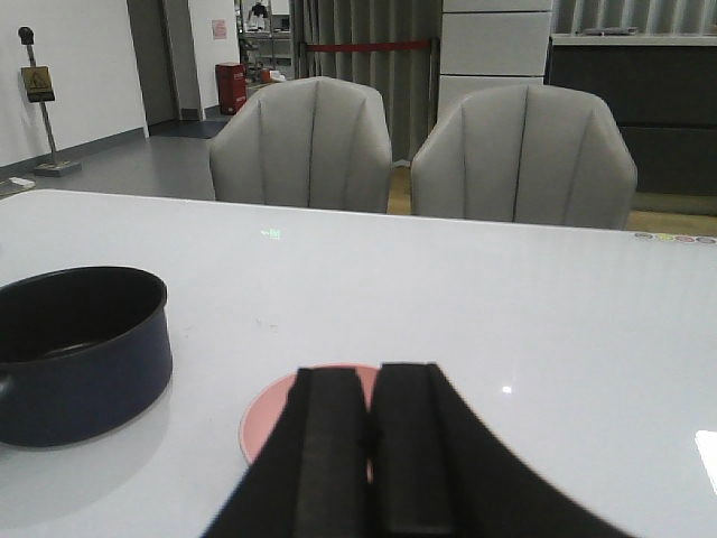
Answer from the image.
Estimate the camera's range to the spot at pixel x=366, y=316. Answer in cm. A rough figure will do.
63

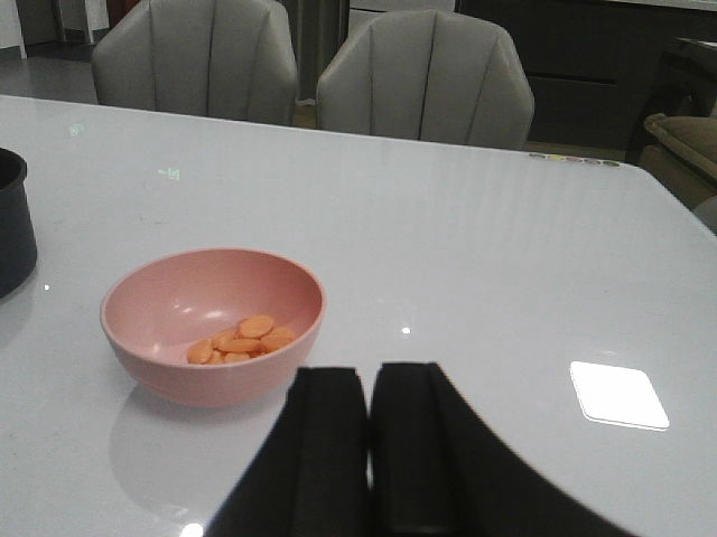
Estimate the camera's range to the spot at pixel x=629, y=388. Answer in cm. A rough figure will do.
39

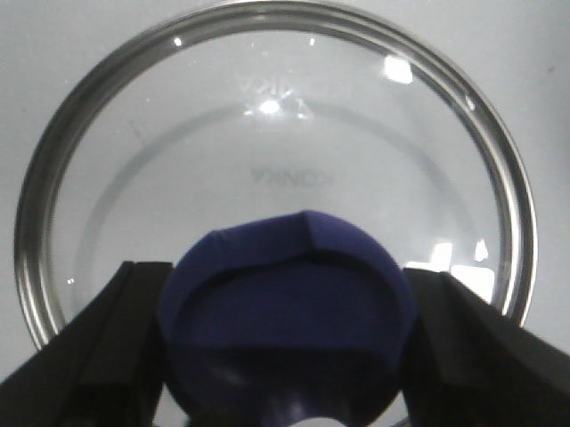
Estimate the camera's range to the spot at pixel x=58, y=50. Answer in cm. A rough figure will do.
18

